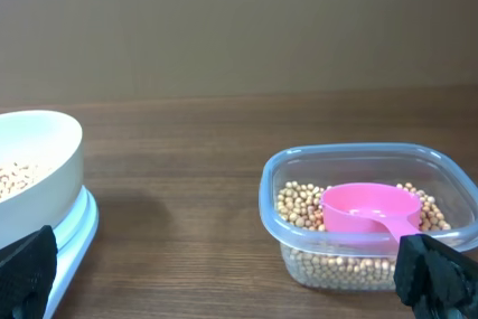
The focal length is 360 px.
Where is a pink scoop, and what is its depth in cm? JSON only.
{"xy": [368, 205], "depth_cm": 31.0}
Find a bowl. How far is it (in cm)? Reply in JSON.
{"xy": [30, 135], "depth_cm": 37.9}
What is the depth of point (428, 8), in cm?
54.9
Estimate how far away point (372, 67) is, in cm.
59.8
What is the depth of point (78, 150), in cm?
31.4
